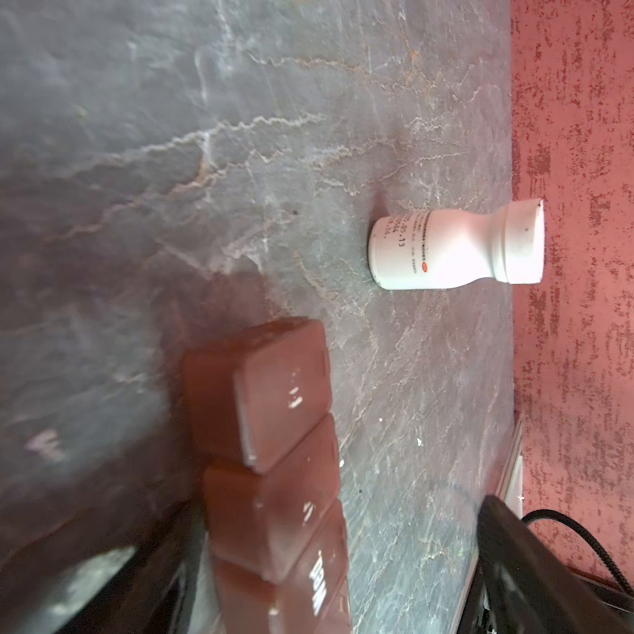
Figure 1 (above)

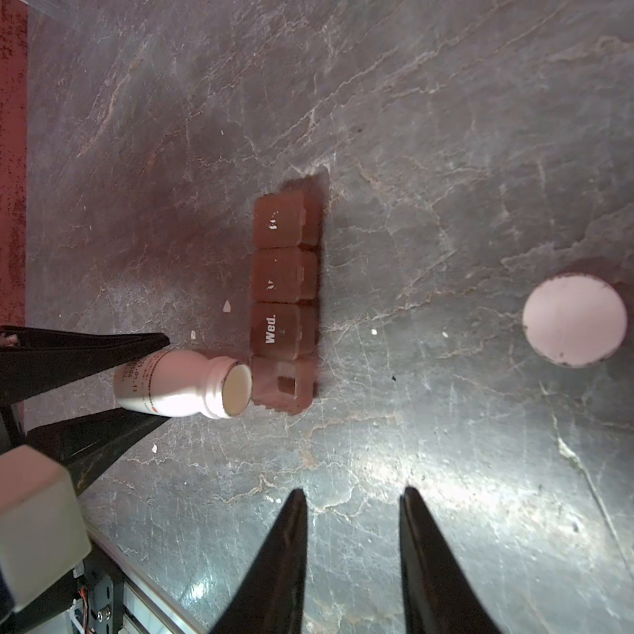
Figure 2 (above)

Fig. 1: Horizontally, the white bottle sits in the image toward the right.
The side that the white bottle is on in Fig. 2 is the left.
